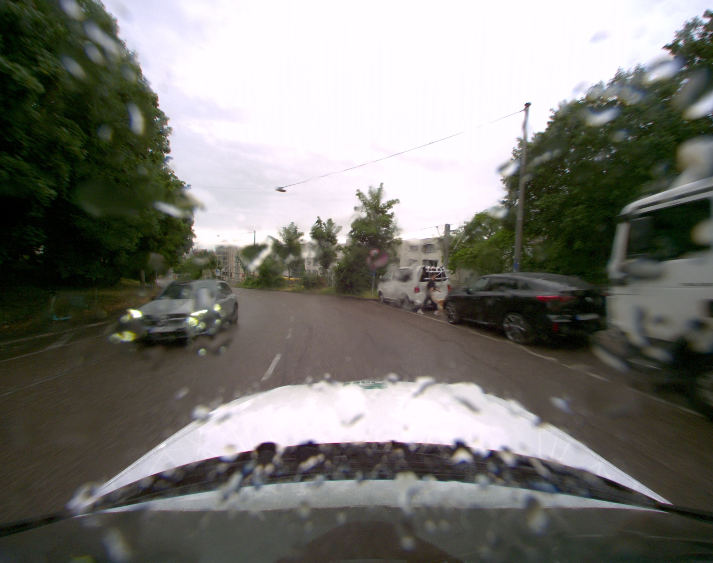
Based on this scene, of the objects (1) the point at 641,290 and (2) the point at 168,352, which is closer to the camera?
(1) the point at 641,290

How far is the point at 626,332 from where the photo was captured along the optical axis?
11.6ft

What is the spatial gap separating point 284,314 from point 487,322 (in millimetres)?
8347

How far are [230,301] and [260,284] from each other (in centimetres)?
3349

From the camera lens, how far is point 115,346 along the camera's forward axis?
6.86 m

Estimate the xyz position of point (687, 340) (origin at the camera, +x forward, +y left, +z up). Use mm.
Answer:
(2993, -3651, -669)

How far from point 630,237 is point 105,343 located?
36.8 ft

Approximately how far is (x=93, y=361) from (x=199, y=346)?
1.90m

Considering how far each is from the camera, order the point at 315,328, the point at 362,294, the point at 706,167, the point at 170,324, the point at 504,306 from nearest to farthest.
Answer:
the point at 706,167
the point at 504,306
the point at 170,324
the point at 315,328
the point at 362,294

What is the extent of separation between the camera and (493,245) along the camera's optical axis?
3048 cm

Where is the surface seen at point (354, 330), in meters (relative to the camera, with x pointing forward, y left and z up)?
(7.98, 0.21, -1.49)

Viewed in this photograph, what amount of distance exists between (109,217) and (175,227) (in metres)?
4.95

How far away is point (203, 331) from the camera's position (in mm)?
7105

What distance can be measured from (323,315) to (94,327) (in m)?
8.81

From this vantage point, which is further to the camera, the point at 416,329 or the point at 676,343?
the point at 416,329

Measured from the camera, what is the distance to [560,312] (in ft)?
17.3

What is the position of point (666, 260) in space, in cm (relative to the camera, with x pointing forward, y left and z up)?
(302, -345, 22)

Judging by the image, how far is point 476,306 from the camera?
23.2ft

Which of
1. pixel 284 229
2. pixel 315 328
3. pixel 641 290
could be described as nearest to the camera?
pixel 641 290

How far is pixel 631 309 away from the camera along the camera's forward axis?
3.41 m

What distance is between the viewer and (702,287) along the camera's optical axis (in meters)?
2.70

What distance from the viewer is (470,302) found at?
7542 millimetres

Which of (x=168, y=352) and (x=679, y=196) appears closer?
(x=679, y=196)
